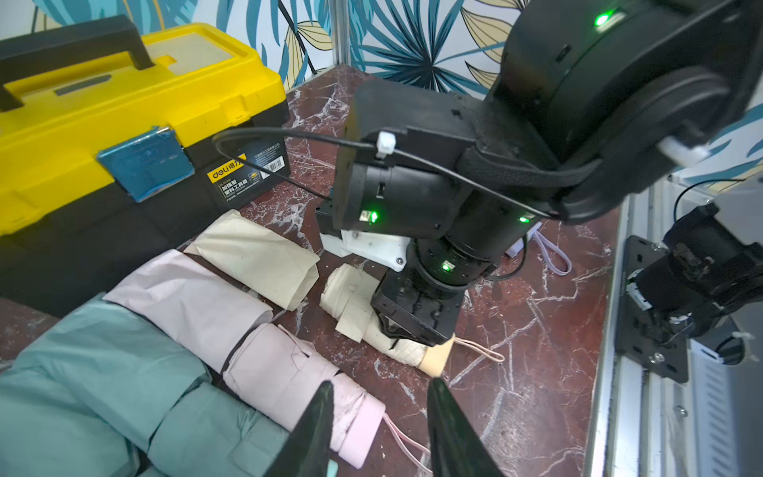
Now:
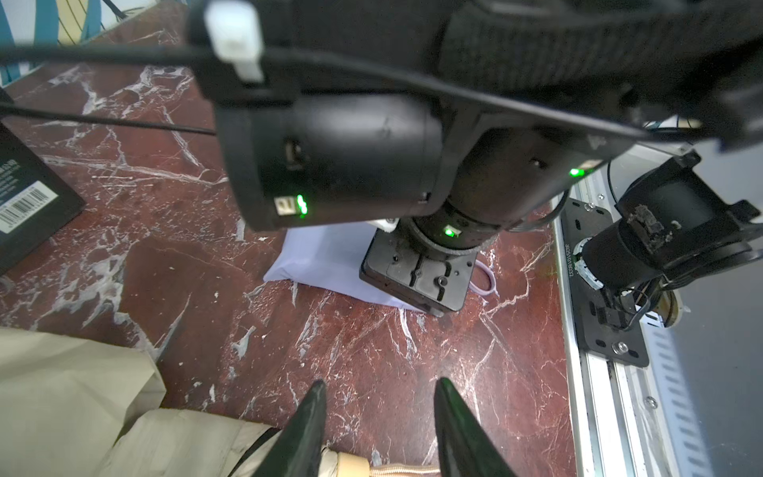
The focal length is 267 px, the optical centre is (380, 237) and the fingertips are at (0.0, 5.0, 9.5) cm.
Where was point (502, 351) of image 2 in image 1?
[540, 328]
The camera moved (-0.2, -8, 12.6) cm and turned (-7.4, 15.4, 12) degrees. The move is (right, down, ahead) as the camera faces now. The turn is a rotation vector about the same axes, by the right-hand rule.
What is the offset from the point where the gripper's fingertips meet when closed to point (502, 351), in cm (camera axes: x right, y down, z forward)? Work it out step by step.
Match in image 1: (540, 328)
Lens distortion: small
Corrected for the turn = (540, 328) rotated by (7.4, -15.4, -12) degrees = (461, 260)
Disparity in y = 260 − 351 = -91 px
Pixels from centre = 260 − 237 = 23 px
Depth = (focal length × move down − pixels from centre × move ahead) / disparity = (267 × (-8) − 23 × 12.6) / (-91) = (-2136 − 289.8) / (-91) = -2425.8 / (-91) = 26.7 cm
Right of the camera ≈ 12.1 cm
Down from the camera ≈ 10.7 cm
Offset = (right, down, depth) − fingertips = (12.1, 10.7, 26.7) − (0.0, 5.0, 9.5) = (12.1, 5.7, 17.2) cm
Would the fingertips close on that exact spot? no
